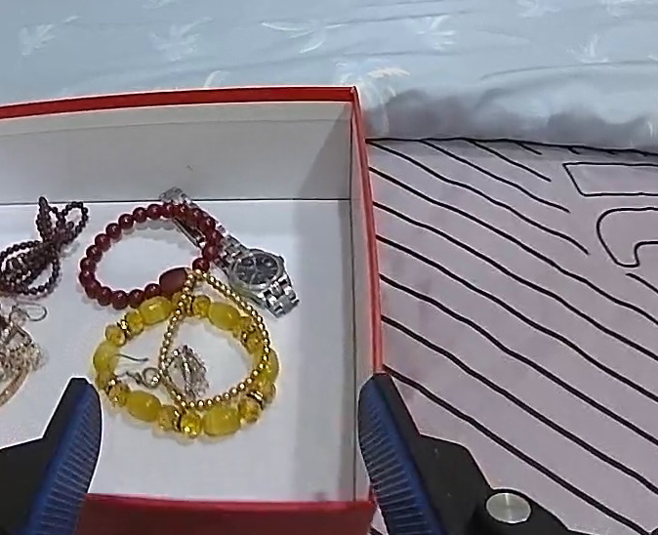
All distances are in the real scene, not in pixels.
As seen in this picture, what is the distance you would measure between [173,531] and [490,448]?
4.71 inches

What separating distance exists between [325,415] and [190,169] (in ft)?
0.450

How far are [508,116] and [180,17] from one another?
0.722 ft

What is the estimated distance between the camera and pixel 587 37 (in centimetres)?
36.3

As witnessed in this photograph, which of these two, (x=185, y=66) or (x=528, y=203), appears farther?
(x=185, y=66)

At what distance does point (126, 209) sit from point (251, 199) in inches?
2.55

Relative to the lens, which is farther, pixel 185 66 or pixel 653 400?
pixel 185 66

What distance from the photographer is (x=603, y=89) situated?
32.0 centimetres

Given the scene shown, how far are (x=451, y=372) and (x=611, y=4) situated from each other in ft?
1.127

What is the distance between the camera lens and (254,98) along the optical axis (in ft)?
0.854

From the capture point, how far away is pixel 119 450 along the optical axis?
8.34 inches

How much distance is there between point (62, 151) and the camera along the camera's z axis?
277 mm

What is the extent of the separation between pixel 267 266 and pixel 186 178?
2.63 inches

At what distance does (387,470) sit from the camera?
0.102 m

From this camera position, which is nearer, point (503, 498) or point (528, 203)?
point (503, 498)

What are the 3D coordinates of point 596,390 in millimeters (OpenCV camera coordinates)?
(111, 51, 229)

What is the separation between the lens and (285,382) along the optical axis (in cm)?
23.5

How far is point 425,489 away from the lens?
0.284 ft

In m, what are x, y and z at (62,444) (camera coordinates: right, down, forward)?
(-0.043, 0.030, 0.091)

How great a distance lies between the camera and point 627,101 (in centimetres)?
31.7

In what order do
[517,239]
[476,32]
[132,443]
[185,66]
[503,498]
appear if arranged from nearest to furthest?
1. [503,498]
2. [132,443]
3. [517,239]
4. [185,66]
5. [476,32]

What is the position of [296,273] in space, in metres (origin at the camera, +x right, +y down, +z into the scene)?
(-0.015, 0.003, 0.272)

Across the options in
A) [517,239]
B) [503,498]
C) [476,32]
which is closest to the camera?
[503,498]
